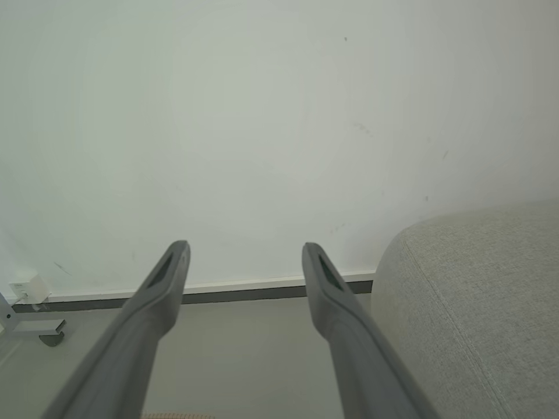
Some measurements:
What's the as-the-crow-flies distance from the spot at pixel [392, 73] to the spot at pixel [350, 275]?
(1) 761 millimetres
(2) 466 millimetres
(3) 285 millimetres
2

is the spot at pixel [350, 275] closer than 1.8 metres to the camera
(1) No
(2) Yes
2

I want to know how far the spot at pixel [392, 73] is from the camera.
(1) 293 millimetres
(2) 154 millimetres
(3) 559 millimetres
3

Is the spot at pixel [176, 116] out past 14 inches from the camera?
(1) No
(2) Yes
2

